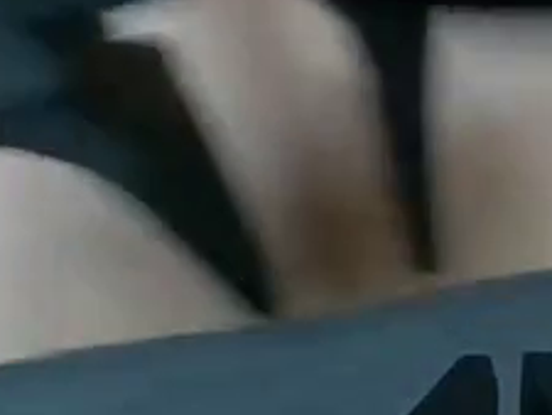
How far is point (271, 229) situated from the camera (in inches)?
8.66

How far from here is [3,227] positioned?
0.841 feet

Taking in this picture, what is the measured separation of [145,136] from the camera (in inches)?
7.22

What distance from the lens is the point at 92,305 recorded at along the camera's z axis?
231 millimetres

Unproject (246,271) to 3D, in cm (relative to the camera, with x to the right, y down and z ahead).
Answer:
(-0.6, 1.6, 19.8)

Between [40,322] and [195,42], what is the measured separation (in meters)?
0.095

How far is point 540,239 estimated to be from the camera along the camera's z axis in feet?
0.615

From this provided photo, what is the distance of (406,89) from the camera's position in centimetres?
16.9

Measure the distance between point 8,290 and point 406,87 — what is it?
13.6cm

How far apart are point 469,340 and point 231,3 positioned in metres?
0.139

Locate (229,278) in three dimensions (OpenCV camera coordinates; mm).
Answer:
(-10, 18, 199)

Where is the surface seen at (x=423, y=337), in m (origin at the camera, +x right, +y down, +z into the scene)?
(0.034, 0.030, 0.181)

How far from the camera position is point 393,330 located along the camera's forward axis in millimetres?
184

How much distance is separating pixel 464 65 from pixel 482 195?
0.041m

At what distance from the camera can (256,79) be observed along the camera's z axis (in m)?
0.245

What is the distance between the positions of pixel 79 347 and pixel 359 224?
8.2cm

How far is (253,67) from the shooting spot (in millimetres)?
247

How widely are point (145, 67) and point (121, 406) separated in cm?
8.0
